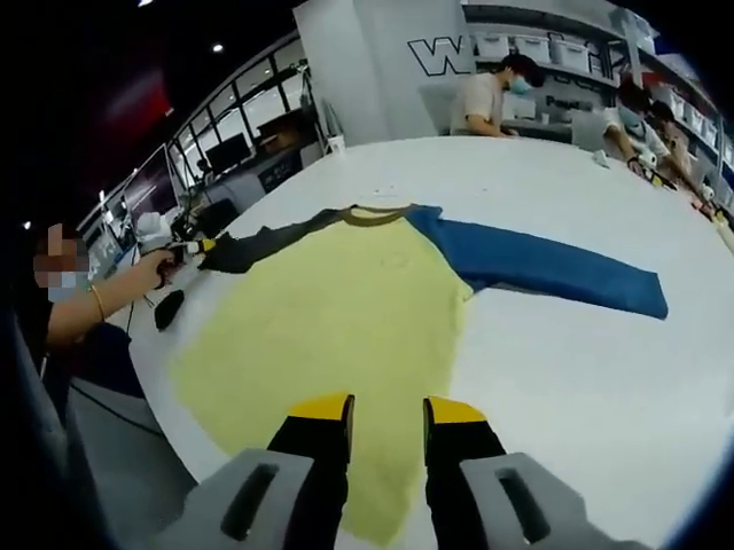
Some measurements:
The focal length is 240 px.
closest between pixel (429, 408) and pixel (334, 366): pixel (429, 408)
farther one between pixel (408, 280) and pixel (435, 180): pixel (435, 180)
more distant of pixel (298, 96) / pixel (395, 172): pixel (298, 96)
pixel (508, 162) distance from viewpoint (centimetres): 53
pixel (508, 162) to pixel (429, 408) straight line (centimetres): 67
